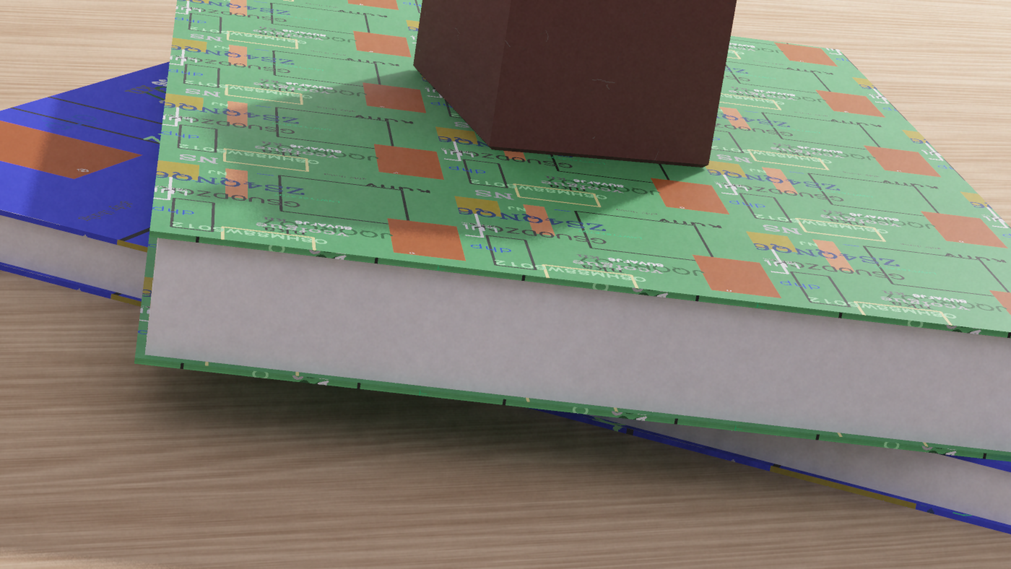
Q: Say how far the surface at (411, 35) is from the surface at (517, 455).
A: around 17.6 cm
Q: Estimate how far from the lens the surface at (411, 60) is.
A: around 59.5 cm
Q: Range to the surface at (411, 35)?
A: around 62.1 cm
